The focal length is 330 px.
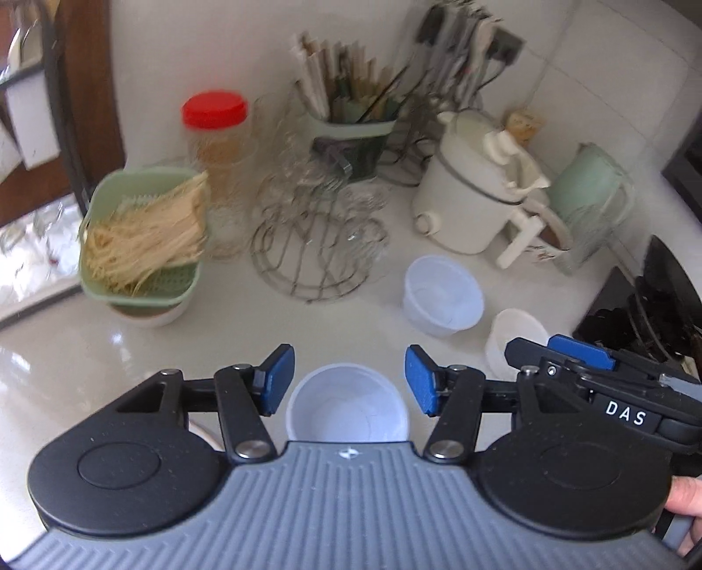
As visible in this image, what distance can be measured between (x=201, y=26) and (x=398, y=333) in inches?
19.24

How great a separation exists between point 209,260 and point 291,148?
0.598 feet

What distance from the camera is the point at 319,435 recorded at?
31.3cm

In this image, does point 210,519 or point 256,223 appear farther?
point 256,223

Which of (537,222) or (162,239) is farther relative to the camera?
(537,222)

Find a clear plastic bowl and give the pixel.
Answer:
[348, 405]

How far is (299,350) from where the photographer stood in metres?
0.37

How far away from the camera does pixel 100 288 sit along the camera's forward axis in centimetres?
25.1

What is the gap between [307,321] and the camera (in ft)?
1.30

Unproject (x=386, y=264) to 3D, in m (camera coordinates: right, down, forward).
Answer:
(0.053, -0.017, 0.487)

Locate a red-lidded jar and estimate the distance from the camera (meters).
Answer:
(217,145), 0.362 meters

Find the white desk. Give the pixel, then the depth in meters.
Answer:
(131, 350), 0.306 meters

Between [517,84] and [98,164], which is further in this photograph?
[517,84]

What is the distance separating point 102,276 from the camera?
0.831ft

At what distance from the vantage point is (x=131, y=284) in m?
0.27

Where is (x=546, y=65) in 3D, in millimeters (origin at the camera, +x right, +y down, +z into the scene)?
(623, -668, 742)

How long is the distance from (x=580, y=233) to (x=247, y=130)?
0.65m

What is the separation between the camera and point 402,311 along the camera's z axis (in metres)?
0.44

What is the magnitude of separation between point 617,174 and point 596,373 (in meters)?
0.69

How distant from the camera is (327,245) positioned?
47.4 cm
